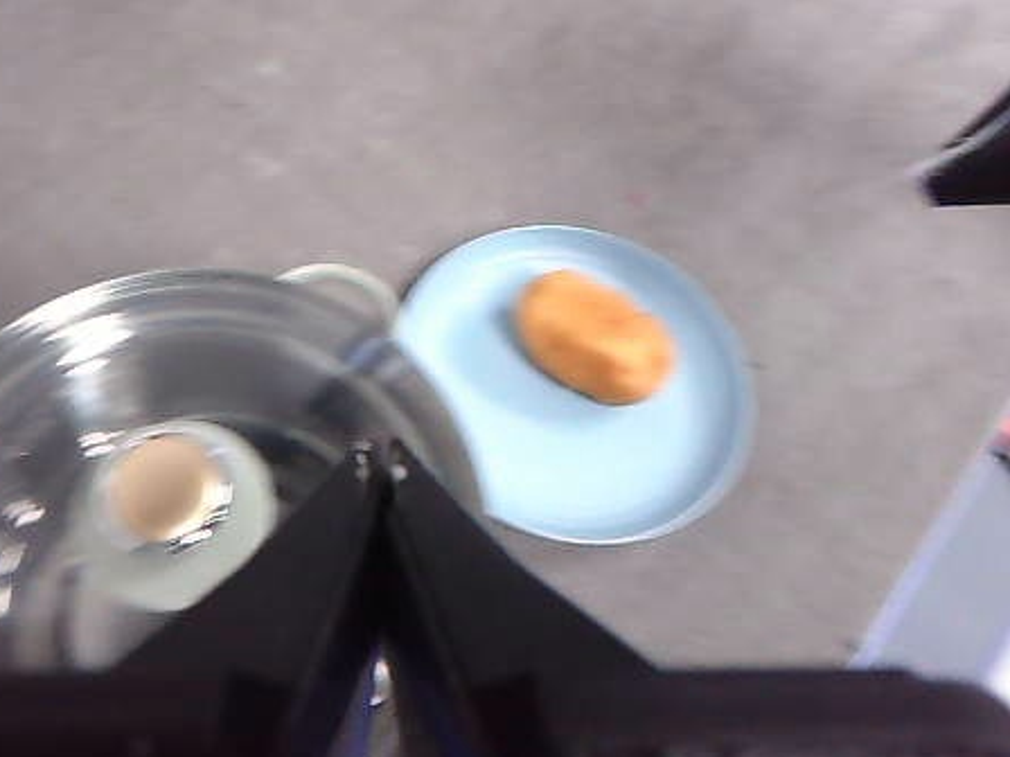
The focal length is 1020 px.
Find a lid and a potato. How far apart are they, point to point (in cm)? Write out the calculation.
Lid: pixel (5, 494), depth ~ 43.0 cm
Potato: pixel (594, 336), depth ~ 56.7 cm
Gap in the image plane ~ 28.1 cm
Depth gap = 56.7 - 43.0 = 13.7 cm
Distance = sqrt(gap in the image plane**2 + depth gap**2) = sqrt(28.1**2 + 13.7**2) = 31.3 cm
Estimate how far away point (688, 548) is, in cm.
56.0
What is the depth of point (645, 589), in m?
0.55
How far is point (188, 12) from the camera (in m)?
0.75
